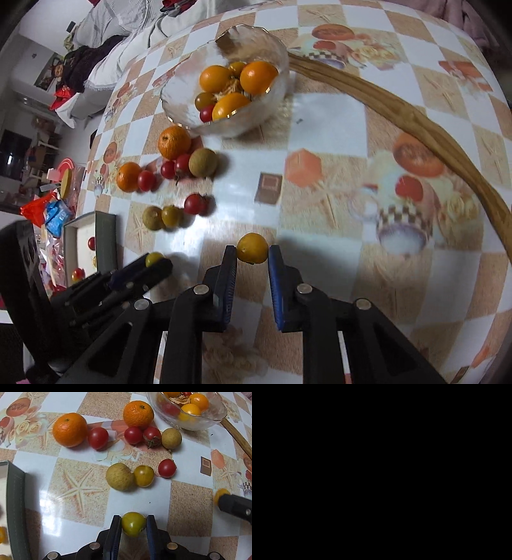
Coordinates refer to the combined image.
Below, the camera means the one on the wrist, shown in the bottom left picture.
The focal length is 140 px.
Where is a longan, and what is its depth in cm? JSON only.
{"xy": [119, 476], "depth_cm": 12.3}
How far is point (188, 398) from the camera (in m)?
0.17
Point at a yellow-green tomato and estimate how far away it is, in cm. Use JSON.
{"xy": [133, 524], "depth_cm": 11.1}
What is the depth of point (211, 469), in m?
0.18
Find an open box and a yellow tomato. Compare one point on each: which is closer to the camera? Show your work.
Open box: pixel (15, 501), depth ≈ 10.1 cm
Yellow tomato: pixel (144, 476), depth ≈ 13.3 cm
Comparison: 10.1 < 13.3
Answer: open box
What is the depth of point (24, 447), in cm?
13.2
